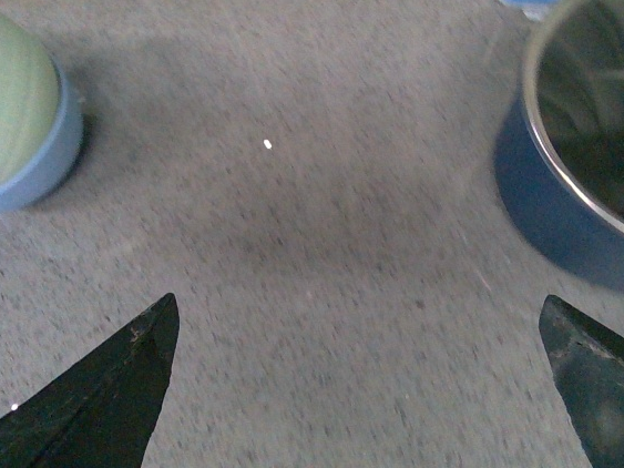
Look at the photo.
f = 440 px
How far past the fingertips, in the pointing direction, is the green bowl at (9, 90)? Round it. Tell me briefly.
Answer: Close to 18 centimetres.
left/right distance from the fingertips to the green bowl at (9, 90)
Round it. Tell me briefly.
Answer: Roughly 19 centimetres left for the green bowl at (9, 90).
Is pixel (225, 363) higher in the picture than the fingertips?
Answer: No.
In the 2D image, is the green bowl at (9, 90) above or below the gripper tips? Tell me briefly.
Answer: In the 2D image, the green bowl at (9, 90) is above the gripper tips.
